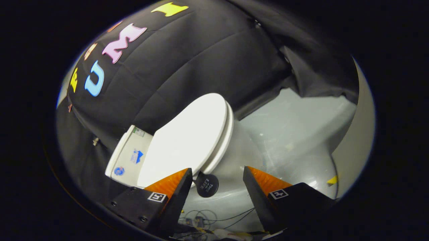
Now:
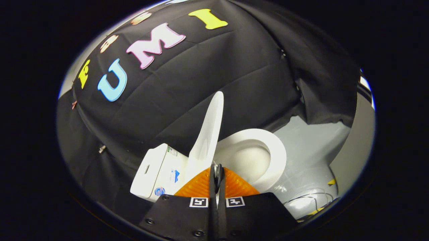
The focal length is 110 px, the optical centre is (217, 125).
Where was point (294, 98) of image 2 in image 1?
[281, 68]
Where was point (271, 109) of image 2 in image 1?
[252, 81]
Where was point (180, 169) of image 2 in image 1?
[144, 150]
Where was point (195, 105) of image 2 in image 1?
[163, 84]
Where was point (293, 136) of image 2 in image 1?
[282, 112]
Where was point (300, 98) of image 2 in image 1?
[290, 68]
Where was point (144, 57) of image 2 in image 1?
[115, 54]
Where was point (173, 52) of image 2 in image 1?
[136, 43]
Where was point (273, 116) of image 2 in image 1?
[258, 90]
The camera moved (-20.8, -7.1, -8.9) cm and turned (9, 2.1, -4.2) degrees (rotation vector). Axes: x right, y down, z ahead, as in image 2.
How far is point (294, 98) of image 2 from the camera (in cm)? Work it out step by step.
Match in image 1: (281, 68)
Lens distortion: too large to triangulate
Depth ≈ 80.8 cm
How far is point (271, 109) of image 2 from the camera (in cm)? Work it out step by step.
Match in image 1: (252, 81)
Lens distortion: too large to triangulate
Depth ≈ 82.0 cm
